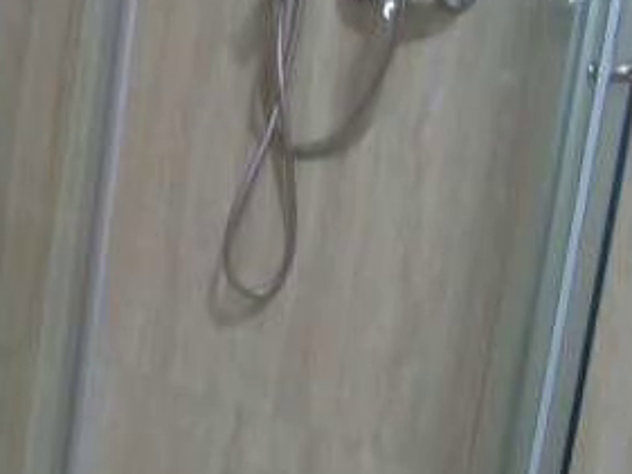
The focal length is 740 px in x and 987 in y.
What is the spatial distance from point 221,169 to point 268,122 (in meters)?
0.096

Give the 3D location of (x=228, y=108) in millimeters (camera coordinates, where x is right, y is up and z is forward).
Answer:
(-147, 159, 1232)

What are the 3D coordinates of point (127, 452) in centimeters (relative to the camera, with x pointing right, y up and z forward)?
(-32.2, -27.8, 122.3)

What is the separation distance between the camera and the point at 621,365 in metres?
1.156

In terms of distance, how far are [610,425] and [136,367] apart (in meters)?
0.724

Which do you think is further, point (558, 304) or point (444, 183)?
point (444, 183)

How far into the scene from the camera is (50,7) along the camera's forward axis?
1.164 m

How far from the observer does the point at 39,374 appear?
4.099 ft

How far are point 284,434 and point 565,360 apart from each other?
0.514 metres

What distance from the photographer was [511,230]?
1180mm

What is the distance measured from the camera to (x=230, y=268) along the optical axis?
1218 millimetres

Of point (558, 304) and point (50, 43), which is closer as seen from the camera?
point (558, 304)

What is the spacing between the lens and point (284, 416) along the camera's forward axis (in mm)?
1197

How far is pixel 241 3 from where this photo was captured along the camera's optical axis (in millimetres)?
1237

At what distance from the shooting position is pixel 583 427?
1138mm

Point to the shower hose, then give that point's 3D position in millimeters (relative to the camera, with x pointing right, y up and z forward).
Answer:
[280,133], at (-62, 125, 1220)

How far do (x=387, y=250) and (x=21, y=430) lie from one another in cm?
66.8
